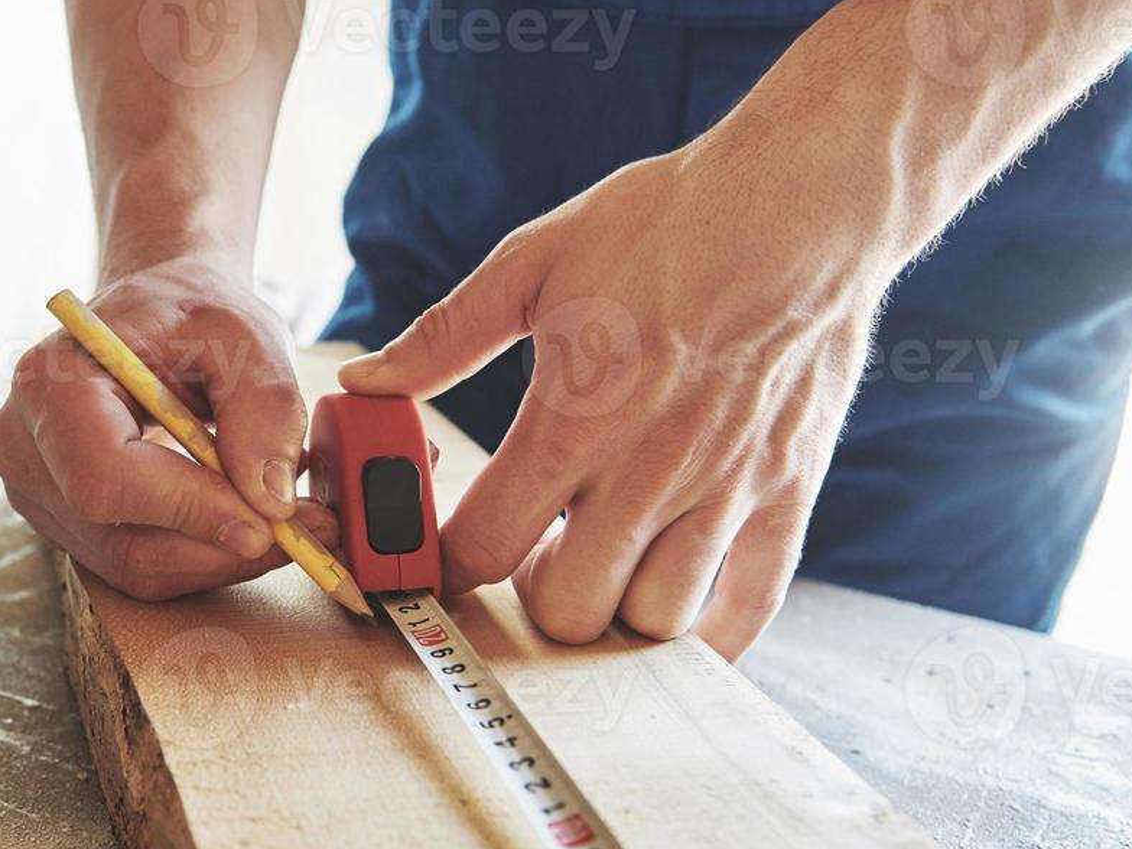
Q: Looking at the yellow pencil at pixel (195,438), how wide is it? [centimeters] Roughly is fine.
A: Approx. 1 centimeter.
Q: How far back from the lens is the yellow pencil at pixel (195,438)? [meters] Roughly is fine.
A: Approx. 0.59 meters.
